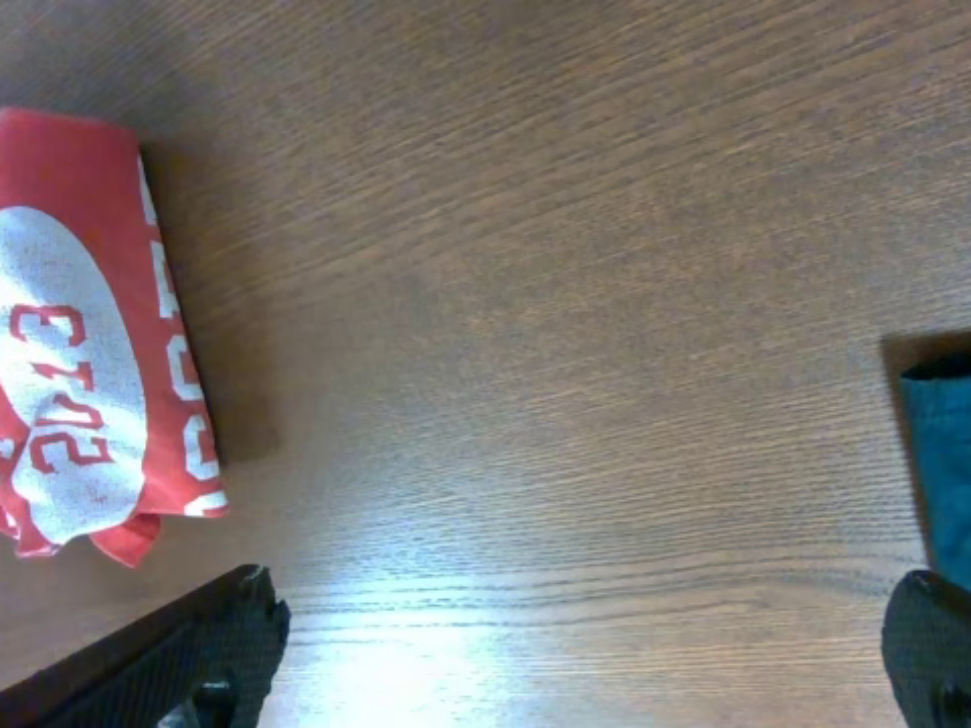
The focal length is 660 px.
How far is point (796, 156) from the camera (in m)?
0.207
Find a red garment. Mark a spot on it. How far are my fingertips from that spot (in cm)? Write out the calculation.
Where the fingertips would meet: pixel (581, 603), depth: about 9.5 cm
Red garment: pixel (77, 451), depth: about 28.4 cm
Ahead = object depth - fingertip depth = 28.4 - 9.5 = 18.9 cm
Right of the fingertips: about -22.1 cm
Down from the fingertips: about 0.4 cm
Straight-line distance = sqrt(ahead^2 + right^2 + down^2) = sqrt(18.9^2 + (-22.1)^2 + 0.4^2) = 29.1 cm
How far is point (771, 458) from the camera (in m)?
0.240
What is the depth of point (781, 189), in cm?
21.2
